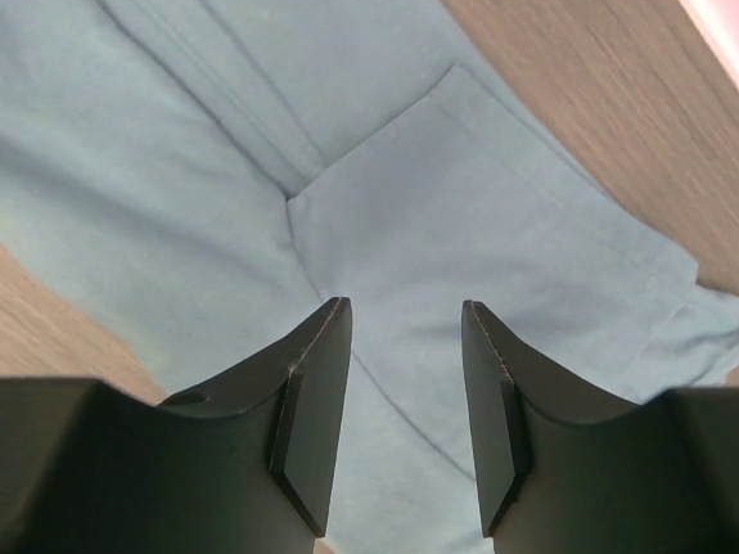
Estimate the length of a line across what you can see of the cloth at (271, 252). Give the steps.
Actual size ≈ 24.4 cm
Endpoints: (153, 372), (473, 50)
Apparent size = √((473 − 153)² + (372 − 50)²) = 454 px
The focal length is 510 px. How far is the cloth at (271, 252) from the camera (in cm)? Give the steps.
Depth = focal length × actual size ÷ apparent size = 510 × 24.4 ÷ 454 = 27.4 cm
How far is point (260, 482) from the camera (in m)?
0.07
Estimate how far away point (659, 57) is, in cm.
30.8
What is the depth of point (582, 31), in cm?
29.4
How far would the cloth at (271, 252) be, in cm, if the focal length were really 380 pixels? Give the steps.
Depth = focal length × actual size ÷ apparent size = 380 × 24.4 ÷ 454 = 20.4 cm
